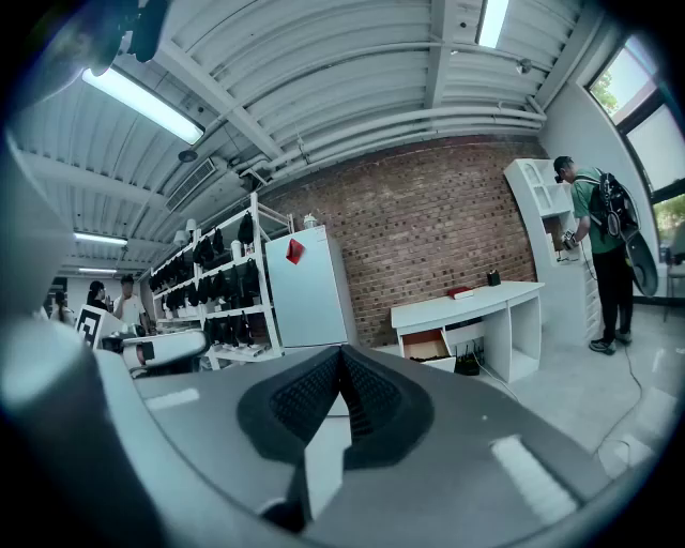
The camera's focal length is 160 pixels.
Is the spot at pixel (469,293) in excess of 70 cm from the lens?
yes

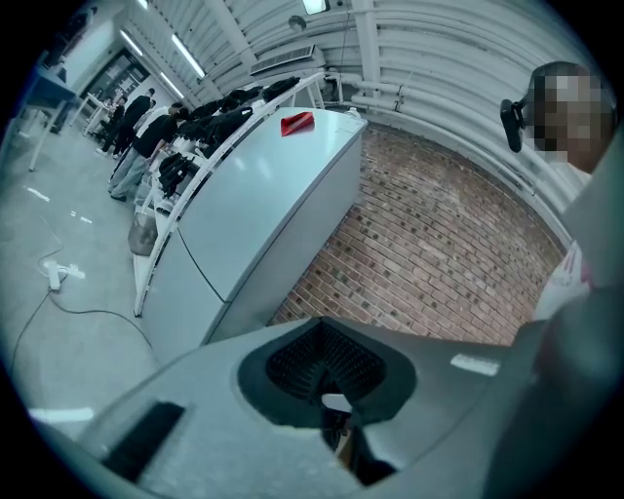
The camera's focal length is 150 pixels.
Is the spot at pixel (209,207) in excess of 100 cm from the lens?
no

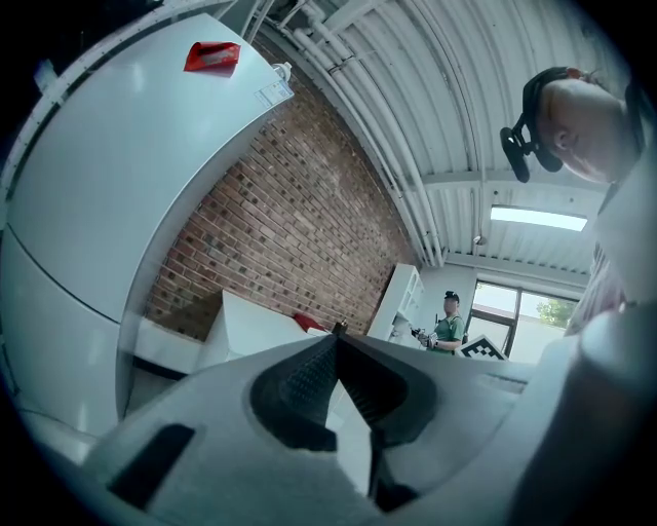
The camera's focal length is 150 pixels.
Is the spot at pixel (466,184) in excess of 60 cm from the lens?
yes

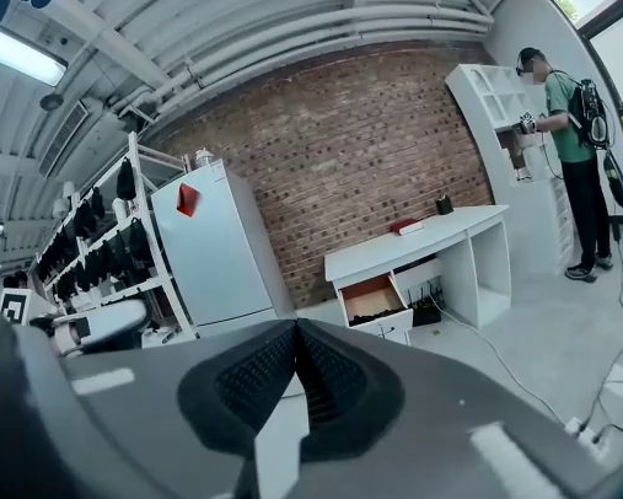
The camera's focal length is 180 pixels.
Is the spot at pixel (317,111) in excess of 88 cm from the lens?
yes

